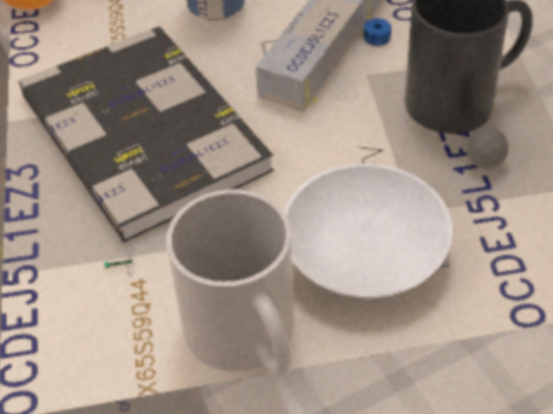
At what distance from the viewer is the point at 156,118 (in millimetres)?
793

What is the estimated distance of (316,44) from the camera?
32.31 inches

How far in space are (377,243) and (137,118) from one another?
0.716 ft

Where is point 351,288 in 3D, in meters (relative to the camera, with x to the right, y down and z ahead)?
(0.052, 0.056, 0.690)

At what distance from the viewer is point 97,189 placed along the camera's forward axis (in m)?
0.745

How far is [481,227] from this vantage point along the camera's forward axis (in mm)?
731

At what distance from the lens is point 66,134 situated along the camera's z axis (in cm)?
78.5

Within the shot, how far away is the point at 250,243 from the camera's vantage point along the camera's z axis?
673mm

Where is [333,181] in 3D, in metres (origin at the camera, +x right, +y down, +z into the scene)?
(0.043, -0.019, 0.739)

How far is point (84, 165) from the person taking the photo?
762mm

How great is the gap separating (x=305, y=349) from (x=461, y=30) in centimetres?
30.5

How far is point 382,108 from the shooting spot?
0.818 meters
